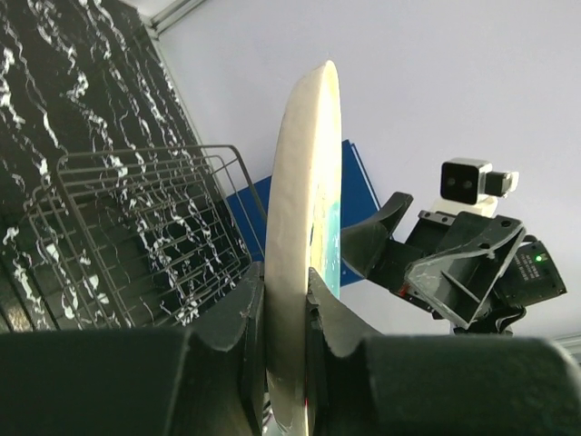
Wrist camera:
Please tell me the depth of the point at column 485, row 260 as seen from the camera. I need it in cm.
Estimated at 28.8 centimetres.

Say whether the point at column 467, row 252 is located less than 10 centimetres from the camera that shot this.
No.

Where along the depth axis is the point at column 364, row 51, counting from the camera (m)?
The point at column 364, row 51 sits about 0.743 metres away.

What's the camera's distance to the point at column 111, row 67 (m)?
Roughly 0.633 metres from the viewpoint.

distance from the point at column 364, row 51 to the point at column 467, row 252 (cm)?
About 60.7 centimetres apart.

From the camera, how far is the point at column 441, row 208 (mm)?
Roughly 371 millimetres from the viewpoint.

